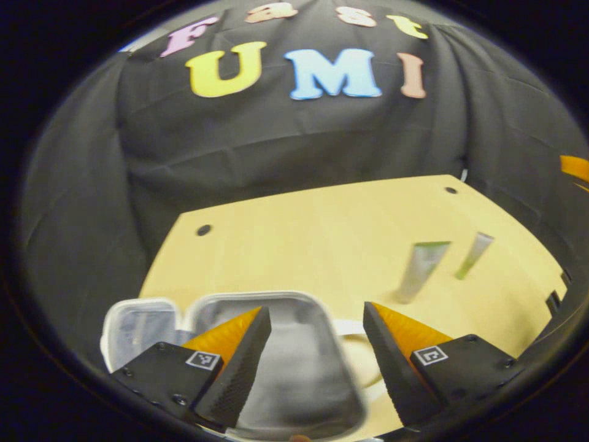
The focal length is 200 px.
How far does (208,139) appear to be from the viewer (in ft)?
2.505

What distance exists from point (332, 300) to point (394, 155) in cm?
86.9

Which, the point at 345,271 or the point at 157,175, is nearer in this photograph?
the point at 345,271

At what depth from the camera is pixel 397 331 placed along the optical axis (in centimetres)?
8.3

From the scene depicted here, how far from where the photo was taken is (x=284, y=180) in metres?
0.908

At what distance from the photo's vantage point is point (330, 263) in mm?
398

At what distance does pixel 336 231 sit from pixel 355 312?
25.0cm

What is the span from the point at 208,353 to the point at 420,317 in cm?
32.5

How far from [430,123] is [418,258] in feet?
3.236

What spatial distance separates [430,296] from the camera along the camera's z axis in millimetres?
269

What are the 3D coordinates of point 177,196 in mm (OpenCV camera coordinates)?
(-620, -146, 899)

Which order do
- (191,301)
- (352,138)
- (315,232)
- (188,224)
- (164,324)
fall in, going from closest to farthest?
(164,324)
(191,301)
(315,232)
(188,224)
(352,138)

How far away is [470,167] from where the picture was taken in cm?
68.5

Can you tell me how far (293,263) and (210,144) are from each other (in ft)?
2.399

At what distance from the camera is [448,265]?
319 millimetres

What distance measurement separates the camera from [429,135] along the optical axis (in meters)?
0.771

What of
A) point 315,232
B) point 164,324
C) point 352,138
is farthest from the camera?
point 352,138

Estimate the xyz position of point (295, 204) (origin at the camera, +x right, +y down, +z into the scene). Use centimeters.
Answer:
(0.3, -6.4, 64.9)

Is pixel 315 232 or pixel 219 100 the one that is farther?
pixel 219 100

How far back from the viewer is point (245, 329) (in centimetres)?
10.2

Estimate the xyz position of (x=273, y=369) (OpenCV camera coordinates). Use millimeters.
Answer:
(-37, 243, 206)

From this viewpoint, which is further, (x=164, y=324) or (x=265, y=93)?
(x=265, y=93)

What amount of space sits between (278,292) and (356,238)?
0.266 m
